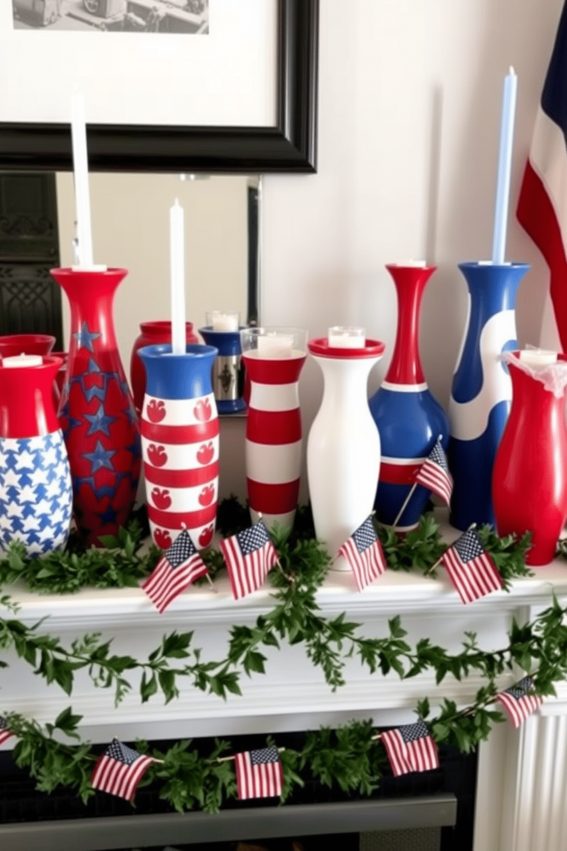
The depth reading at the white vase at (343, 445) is 1.27 meters.
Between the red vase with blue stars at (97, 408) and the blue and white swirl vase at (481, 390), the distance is 0.43 meters.
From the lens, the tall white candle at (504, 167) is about 1.33 meters away.
